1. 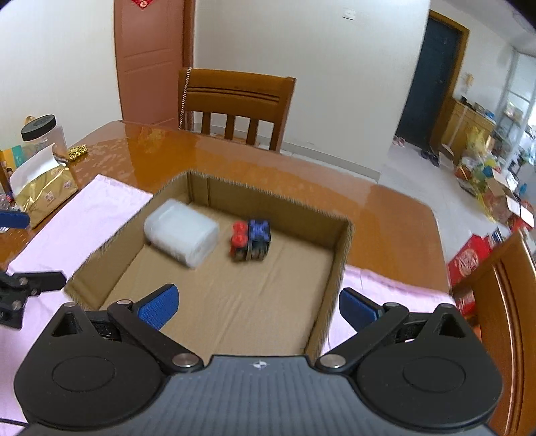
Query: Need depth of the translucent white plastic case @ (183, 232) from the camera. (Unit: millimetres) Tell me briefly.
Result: 290 mm or so.
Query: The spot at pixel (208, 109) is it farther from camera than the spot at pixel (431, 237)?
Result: yes
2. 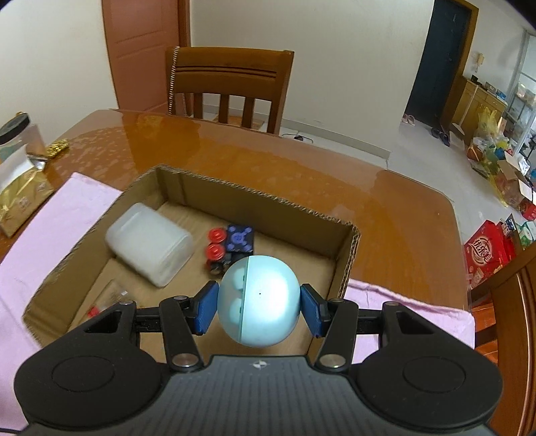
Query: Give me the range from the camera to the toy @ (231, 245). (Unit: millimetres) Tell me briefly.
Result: Somewhere near 250 mm.
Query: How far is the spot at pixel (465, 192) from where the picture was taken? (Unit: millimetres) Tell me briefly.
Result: 1648 mm from the camera.
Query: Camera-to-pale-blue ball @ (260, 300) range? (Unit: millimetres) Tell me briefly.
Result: About 121 mm.
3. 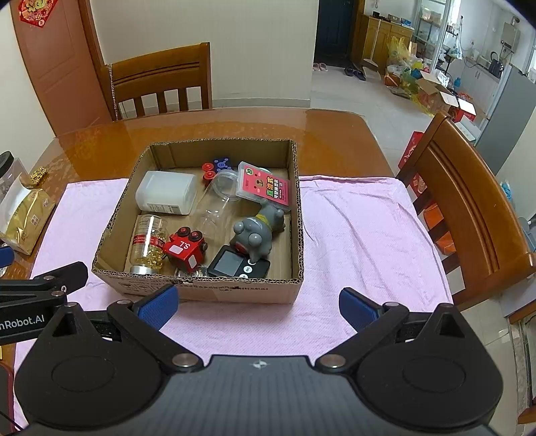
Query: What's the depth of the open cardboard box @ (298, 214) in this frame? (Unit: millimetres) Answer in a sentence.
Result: The camera is 291 mm from the open cardboard box @ (298, 214).
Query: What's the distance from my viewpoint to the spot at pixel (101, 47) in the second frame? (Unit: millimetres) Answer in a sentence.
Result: The depth is 891 mm.
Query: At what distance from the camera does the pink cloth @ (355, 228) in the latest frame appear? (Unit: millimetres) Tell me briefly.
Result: Depth: 364 mm.
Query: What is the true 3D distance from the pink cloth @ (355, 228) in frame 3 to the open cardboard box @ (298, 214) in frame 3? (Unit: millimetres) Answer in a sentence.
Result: I'd say 127 mm.
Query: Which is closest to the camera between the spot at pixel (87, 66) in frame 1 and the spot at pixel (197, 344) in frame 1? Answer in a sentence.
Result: The closer one is the spot at pixel (197, 344) in frame 1.
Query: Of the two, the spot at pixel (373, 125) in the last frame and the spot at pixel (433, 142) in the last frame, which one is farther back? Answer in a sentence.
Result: The spot at pixel (373, 125) in the last frame is deeper.
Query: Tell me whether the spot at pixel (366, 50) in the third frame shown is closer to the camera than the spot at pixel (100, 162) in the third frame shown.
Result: no
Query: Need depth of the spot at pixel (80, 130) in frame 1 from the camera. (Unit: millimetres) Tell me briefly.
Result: 1044 mm from the camera.
